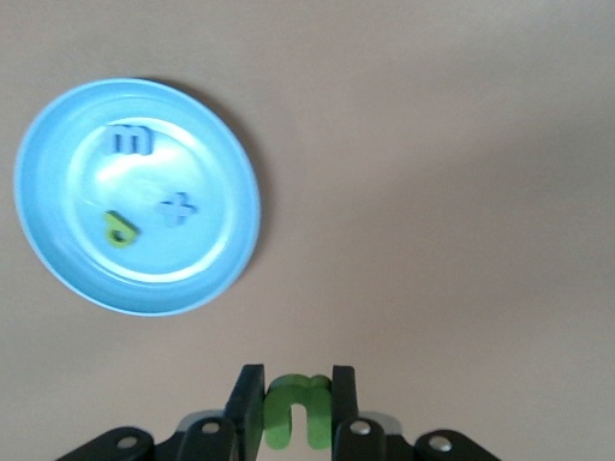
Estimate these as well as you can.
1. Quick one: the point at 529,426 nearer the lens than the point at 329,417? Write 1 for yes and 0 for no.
0
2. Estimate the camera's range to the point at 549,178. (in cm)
38.8 centimeters
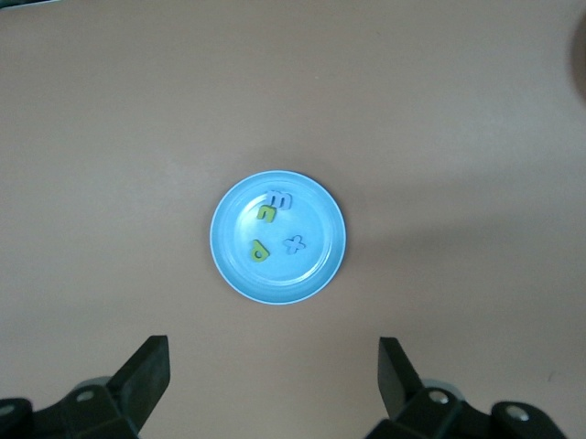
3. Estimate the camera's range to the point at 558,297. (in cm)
55.6 centimeters
